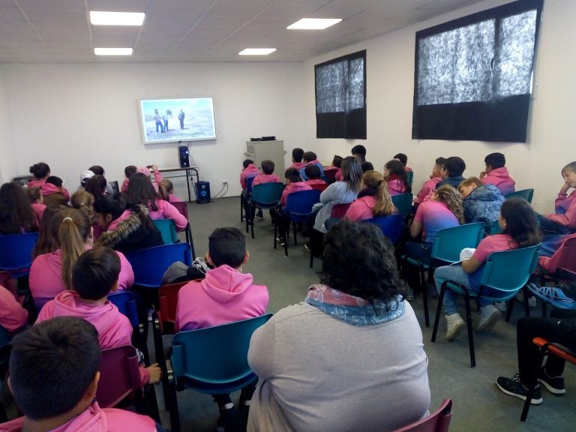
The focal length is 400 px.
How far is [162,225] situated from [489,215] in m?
2.86

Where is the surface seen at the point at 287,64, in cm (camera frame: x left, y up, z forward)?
(1, 348, 911)

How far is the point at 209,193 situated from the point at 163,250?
5.92m

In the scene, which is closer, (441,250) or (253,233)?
(441,250)

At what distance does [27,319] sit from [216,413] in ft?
3.83

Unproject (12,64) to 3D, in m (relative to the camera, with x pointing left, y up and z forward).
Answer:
(5.03, 2.77, 7.22)

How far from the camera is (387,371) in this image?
109cm

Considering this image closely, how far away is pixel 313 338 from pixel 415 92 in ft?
18.4

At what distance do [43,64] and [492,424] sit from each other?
8682 mm

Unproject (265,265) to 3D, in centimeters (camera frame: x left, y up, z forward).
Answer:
(27, -58, 467)

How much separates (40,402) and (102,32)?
17.8 ft

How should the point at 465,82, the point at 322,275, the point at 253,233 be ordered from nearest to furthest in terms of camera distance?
the point at 322,275 < the point at 465,82 < the point at 253,233

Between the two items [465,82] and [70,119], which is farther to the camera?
[70,119]

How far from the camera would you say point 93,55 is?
22.7ft

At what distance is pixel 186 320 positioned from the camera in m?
1.79

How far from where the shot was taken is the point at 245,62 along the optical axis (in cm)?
870

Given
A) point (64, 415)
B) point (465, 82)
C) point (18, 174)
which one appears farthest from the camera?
point (18, 174)

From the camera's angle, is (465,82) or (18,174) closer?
(465,82)

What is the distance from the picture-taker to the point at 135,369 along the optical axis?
1.59 meters

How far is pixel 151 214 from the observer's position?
3.62 meters

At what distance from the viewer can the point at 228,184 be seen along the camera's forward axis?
9133 millimetres

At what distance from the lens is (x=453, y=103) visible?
206 inches

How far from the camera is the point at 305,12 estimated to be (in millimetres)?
4746
